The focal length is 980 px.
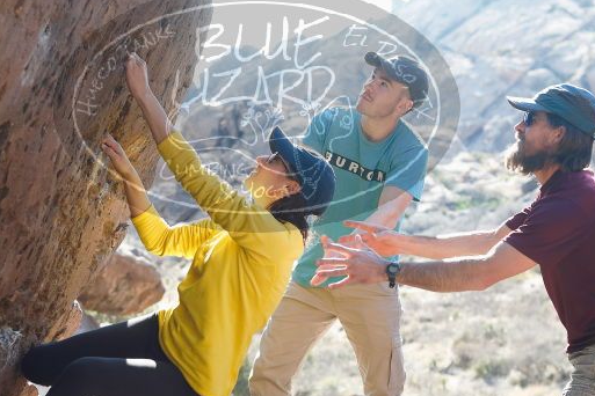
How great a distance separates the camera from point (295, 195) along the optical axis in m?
3.98

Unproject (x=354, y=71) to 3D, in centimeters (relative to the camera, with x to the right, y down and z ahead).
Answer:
(27, -61, 471)

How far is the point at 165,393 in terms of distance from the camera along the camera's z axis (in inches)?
151

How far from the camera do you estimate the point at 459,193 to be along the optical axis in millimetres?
39486

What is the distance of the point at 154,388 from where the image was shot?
3822 millimetres

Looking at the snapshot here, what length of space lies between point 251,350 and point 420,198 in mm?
12111

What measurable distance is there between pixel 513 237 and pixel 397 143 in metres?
1.02

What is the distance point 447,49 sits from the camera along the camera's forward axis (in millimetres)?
65325

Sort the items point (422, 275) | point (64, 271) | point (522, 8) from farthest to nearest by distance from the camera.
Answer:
point (522, 8) > point (64, 271) > point (422, 275)

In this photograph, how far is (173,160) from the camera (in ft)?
12.5

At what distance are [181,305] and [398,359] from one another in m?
1.23

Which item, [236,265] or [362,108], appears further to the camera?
[362,108]

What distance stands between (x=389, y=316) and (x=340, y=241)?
85 cm

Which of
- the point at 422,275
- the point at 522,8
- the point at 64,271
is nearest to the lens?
the point at 422,275

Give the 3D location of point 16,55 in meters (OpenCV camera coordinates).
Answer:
(-0.96, -0.49, 3.34)

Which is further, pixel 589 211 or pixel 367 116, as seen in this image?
pixel 367 116

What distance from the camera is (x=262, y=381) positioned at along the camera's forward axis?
477 centimetres

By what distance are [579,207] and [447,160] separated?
43511 mm

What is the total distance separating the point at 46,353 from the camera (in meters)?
4.20

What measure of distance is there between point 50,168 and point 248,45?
3.38 feet

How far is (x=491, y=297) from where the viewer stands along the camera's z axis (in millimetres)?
22310

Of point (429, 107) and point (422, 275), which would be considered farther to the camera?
point (429, 107)

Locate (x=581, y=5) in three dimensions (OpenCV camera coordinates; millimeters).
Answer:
(18587, -12630, 65470)
